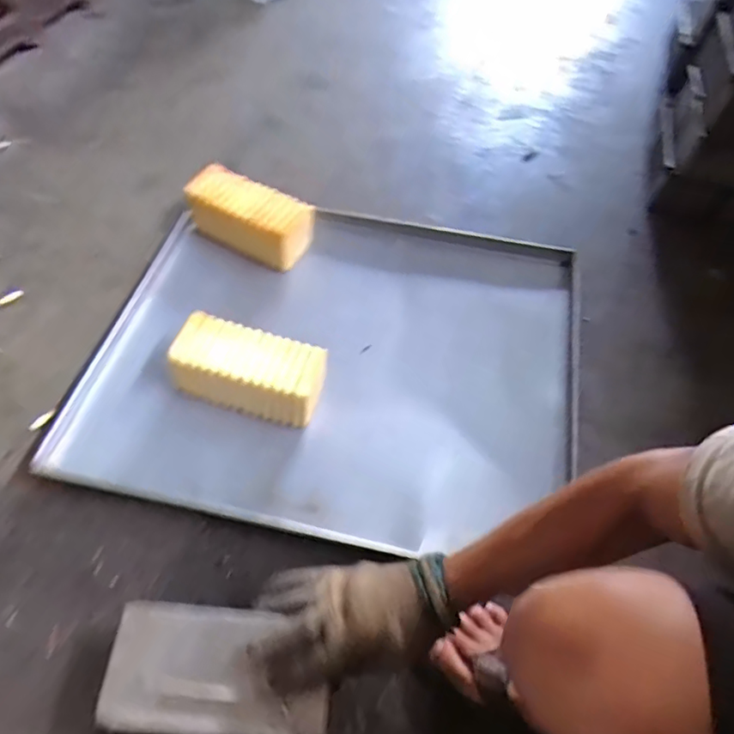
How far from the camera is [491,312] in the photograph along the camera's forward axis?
859 millimetres

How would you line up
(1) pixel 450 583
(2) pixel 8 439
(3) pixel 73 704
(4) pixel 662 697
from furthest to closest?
(2) pixel 8 439 → (3) pixel 73 704 → (1) pixel 450 583 → (4) pixel 662 697

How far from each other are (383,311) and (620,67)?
3.145 ft

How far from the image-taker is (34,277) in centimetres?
84.3

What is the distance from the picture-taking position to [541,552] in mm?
452

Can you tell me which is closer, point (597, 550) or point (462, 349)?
point (597, 550)

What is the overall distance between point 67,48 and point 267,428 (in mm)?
1115

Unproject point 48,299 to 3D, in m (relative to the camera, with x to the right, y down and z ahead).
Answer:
(-0.479, -0.102, 0.827)

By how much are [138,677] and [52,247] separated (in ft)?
2.205

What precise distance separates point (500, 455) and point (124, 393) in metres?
0.504

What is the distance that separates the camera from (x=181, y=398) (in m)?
0.718

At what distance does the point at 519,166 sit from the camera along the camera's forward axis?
3.604 feet

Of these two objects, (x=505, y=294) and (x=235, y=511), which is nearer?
(x=235, y=511)

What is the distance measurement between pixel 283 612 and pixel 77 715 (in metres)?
0.254

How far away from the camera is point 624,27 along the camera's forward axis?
4.358ft

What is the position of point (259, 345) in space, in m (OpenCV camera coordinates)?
(-0.139, -0.028, 0.713)

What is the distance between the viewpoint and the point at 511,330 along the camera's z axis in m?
0.855

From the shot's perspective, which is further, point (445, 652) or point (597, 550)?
point (445, 652)

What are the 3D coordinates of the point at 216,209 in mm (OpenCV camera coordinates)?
(-240, -253, 880)

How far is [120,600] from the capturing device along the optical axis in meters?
0.613

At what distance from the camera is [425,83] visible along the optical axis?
49.66 inches

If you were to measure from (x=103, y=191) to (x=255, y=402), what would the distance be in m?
0.559

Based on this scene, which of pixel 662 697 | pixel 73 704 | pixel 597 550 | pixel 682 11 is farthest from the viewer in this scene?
pixel 682 11
